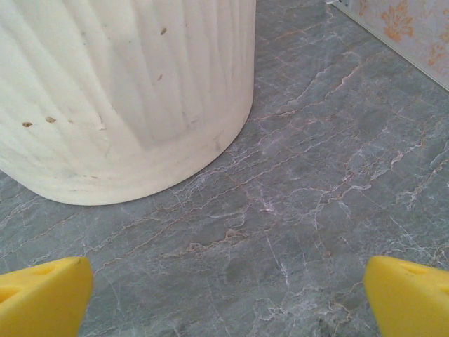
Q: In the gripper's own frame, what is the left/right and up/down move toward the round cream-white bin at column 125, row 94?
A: The sideways and vertical offset from the gripper's axis to the round cream-white bin at column 125, row 94 is 1.8 in left and 1.9 in up.
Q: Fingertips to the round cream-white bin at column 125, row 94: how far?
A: The fingertips are 3.4 in from the round cream-white bin at column 125, row 94.
